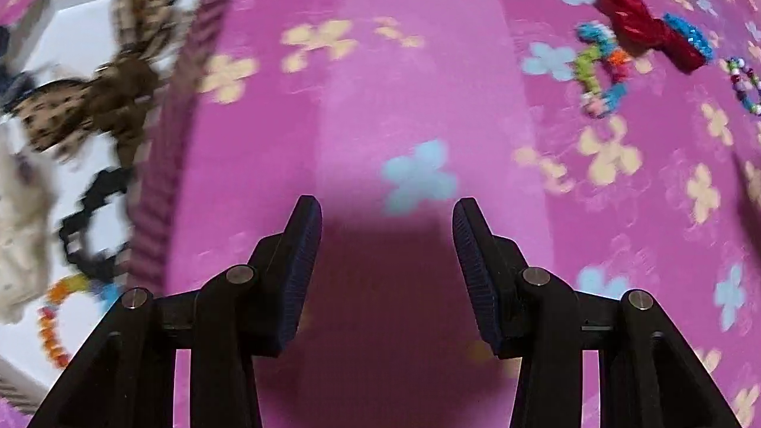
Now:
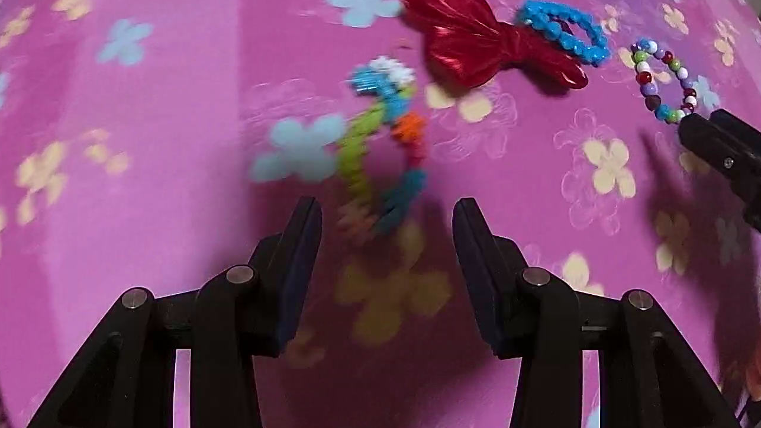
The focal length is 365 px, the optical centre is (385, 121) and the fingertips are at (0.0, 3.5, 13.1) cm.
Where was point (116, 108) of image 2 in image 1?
[402, 8]
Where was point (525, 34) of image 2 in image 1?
[670, 29]
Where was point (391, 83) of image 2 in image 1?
[603, 34]
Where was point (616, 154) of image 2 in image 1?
[720, 117]
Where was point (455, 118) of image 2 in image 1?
[633, 68]
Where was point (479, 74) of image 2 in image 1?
[649, 42]
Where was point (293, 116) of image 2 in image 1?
[543, 42]
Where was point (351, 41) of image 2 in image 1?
[569, 11]
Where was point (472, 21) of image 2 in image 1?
[643, 13]
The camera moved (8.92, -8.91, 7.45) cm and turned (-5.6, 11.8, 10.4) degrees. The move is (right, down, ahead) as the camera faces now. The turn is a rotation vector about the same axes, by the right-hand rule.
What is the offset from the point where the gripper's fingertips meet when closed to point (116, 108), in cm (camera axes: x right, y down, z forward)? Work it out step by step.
Match in image 1: (402, 8)
Lens distortion: too large to triangulate
Estimated depth ≈ 15.3 cm
Right of the camera ≈ -14.1 cm
Down from the camera ≈ -0.7 cm
Offset = (right, down, depth) − fingertips = (-14.1, -0.7, 15.3) − (0.0, 3.5, 13.1) = (-14.1, -4.2, 2.2) cm
Is that point where the fingertips would close? no
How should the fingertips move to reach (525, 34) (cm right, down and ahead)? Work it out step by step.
Match in image 1: (670, 29)
Lens distortion: too large to triangulate
Estimated depth ≈ 18.0 cm
Right of the camera ≈ 7.4 cm
Down from the camera ≈ -4.6 cm
Offset = (right, down, depth) − fingertips = (7.4, -4.6, 18.0) − (0.0, 3.5, 13.1) = (7.4, -8.1, 4.9) cm
Is that point where the fingertips would close? no
